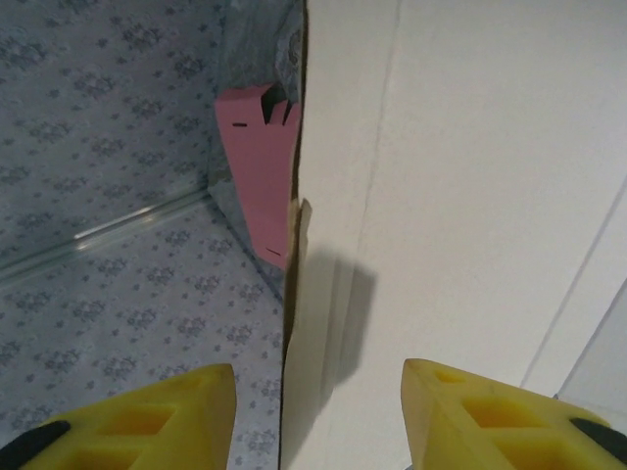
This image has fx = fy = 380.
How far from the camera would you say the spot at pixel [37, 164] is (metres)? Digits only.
0.526
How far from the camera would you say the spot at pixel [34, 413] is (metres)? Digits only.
0.567
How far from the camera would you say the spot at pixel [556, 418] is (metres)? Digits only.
0.063
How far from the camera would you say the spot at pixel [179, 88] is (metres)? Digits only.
0.567
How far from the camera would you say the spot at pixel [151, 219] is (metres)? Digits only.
0.764
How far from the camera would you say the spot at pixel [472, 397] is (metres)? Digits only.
0.072
